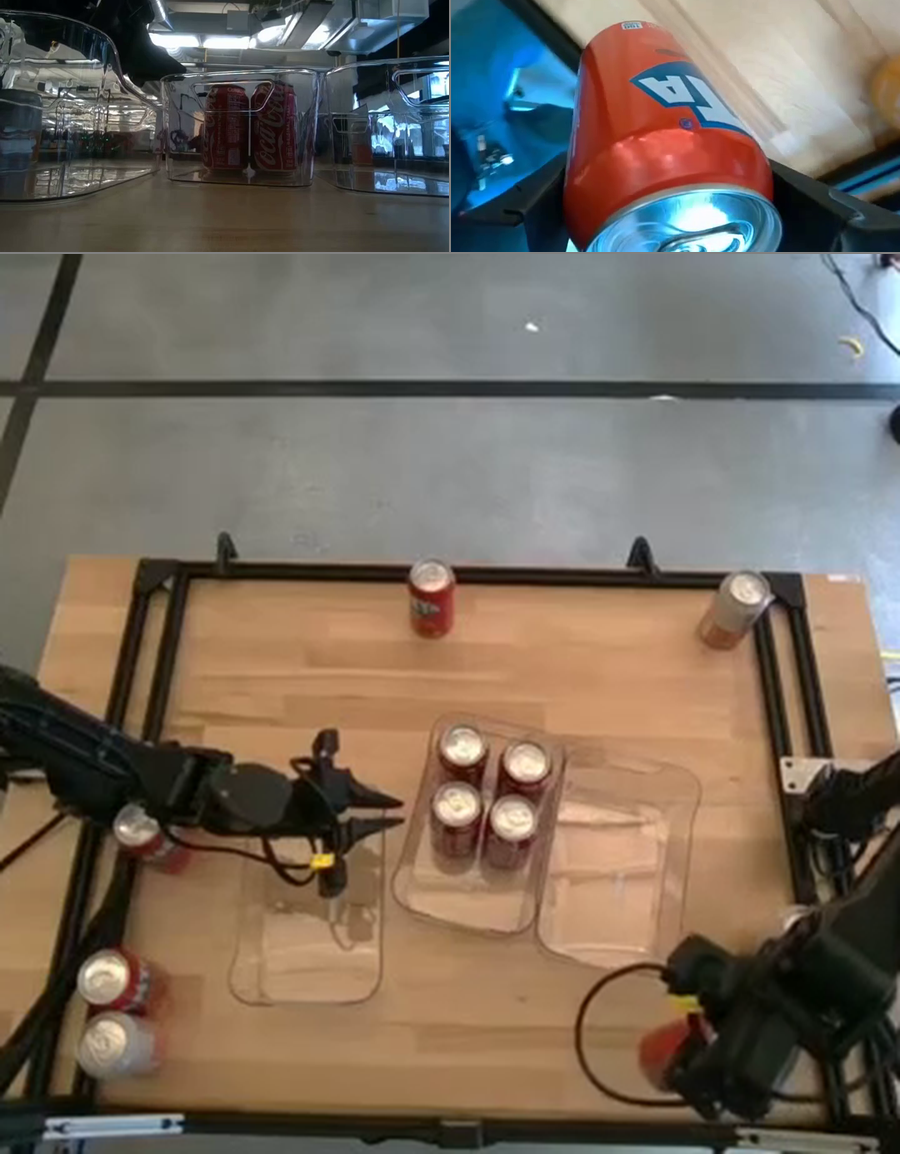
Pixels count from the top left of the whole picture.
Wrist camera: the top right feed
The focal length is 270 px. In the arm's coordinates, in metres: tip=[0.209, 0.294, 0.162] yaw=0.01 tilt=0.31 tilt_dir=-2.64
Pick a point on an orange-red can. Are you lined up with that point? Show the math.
Orange-red can: at (654, 127)
Spot straight below the gripper: (676, 167)
Error right in the picture ≈ -0.003 m
Error up in the picture ≈ 0.033 m
Picture right, in the arm's axes = (cos(yaw), sin(yaw)) = (cos(0.01), sin(0.01)) = (1.000, 0.010)
Picture up, in the arm's axes = (-sin(yaw), cos(yaw)) = (-0.010, 1.000)
Move = error right * picture right + error up * picture up = -0.003 * (1.000, 0.010) + 0.033 * (-0.010, 1.000) = (-0.003, 0.033) m
Target = tip + move = (0.209, 0.294) + (-0.003, 0.033) = (0.206, 0.327) m
Distance to move = sqrt((-0.003)^2 + 0.033^2) = 0.033 m
Lined up (within 0.02 m)? 0.033 >= 0.02, so no
